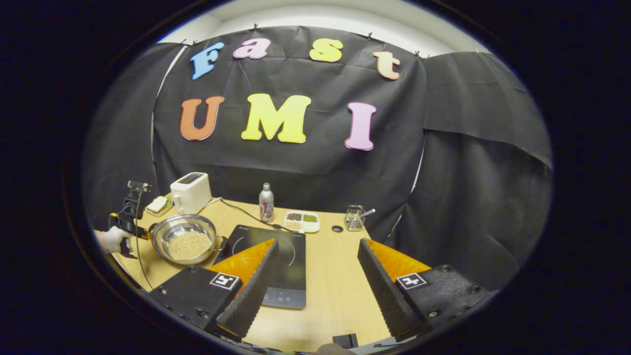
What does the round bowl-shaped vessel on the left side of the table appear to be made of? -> It appears to be made of shiny metal, possibly stainless steel.
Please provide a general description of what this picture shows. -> The picture is a fisheye view of an open two-jawed gripper over a wooden-looking table with a black cooktop, a metal pan, a bottle and other items, in front of a black curtain bearing colourful letters that spell "Fast UMI".
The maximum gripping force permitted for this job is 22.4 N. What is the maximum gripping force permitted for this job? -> The maximum permitted gripping force is 22.4 N.
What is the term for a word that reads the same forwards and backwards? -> Such a word is called a palindrome.
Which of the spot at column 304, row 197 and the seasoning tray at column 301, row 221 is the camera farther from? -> The spot at column 304, row 197.
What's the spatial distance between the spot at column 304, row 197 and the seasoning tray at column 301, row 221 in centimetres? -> 24.1 cm.
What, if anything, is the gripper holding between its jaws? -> The gripper does not appear to be holding anything, as its jaws are open and apart.
